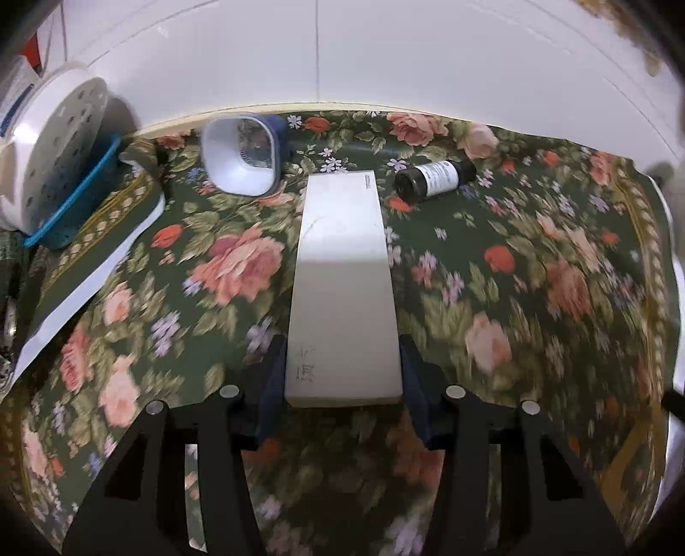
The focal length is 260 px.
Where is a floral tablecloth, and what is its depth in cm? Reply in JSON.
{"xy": [535, 278], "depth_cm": 15.6}
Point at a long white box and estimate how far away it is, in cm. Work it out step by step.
Pixel: (343, 291)
Edges: (293, 292), (392, 285)
Size in pixels = √((392 − 293)² + (292 − 285)²) = 99 px
True size ≈ 4.5 cm
Distance = focal length × true size ÷ size in pixels = 260 × 4.5 ÷ 99 = 11.8 cm
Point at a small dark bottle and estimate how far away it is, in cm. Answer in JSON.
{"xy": [435, 178], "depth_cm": 17.3}
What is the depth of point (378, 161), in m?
0.213
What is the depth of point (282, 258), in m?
0.159
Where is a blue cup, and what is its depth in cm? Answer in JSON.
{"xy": [244, 156], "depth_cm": 19.1}
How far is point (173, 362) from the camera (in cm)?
12.2
